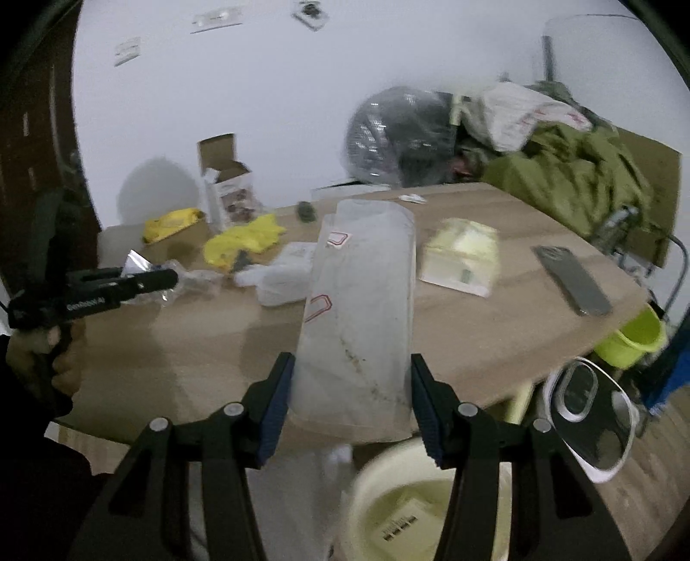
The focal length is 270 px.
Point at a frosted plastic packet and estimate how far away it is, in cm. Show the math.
Position in the image: (366, 302)
Edges: (303, 320), (412, 321)
Size in pixels = sqrt((412 - 303)^2 + (321 - 320)^2) = 109 px
Real size ≈ 5.3 cm
Depth = focal length * real size / size in pixels = 270 * 5.3 / 109 = 13.1 cm
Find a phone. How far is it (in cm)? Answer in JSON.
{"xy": [571, 280], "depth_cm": 28.0}
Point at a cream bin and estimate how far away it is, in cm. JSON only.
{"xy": [371, 487], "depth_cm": 26.3}
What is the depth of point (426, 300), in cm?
30.9
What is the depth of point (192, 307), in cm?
34.2
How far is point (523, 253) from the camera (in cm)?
36.3
